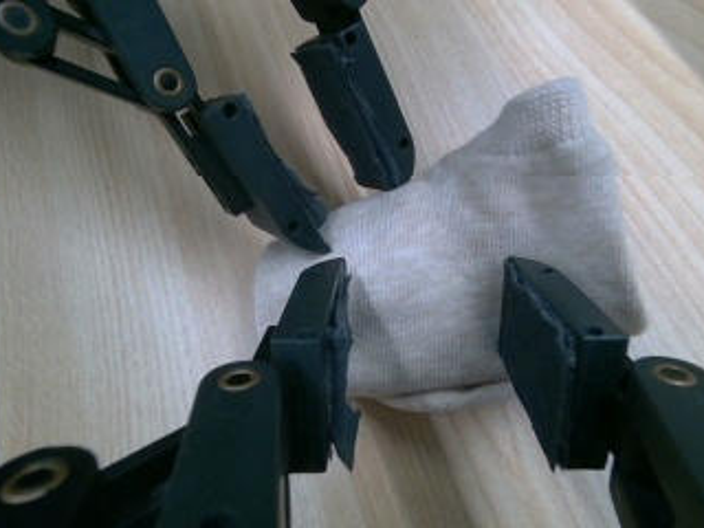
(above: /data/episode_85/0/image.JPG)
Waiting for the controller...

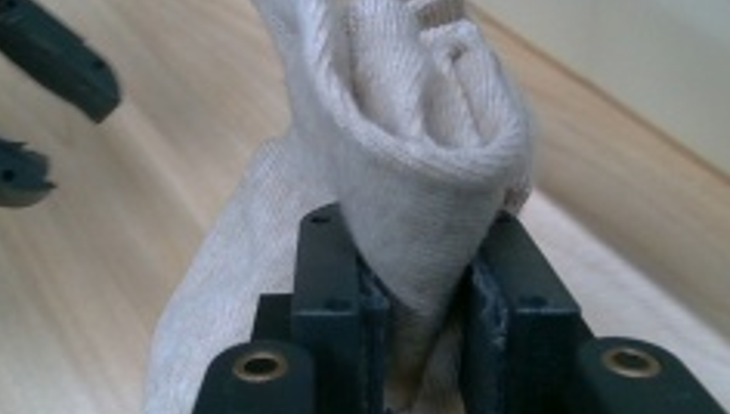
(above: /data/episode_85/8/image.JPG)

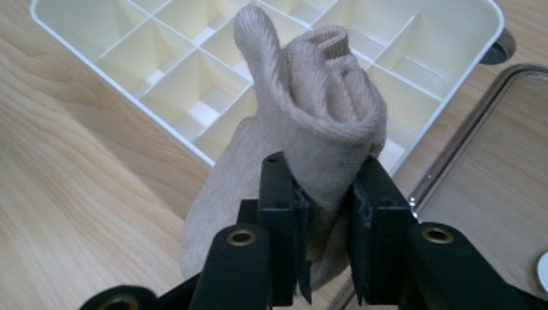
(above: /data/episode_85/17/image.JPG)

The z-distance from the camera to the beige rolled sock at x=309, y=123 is 7.7 cm.
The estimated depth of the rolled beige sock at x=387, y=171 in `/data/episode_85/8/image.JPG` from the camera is 7.7 cm.
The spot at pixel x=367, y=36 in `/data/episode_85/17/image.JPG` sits 31.7 cm from the camera.
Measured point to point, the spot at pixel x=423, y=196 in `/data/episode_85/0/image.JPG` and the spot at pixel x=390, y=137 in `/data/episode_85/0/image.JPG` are 1.8 cm apart.
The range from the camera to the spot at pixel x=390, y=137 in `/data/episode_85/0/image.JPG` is 11.7 cm.
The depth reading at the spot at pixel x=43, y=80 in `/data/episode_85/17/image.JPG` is 34.4 cm.
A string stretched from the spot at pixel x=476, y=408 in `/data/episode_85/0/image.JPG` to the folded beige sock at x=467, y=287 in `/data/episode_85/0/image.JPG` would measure 3.6 cm.
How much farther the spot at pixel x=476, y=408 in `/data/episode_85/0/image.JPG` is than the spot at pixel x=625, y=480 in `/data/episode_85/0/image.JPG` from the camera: 5.6 cm.
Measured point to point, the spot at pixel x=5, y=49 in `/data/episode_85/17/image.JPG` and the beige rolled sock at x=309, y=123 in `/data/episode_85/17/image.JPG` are 41.7 cm apart.
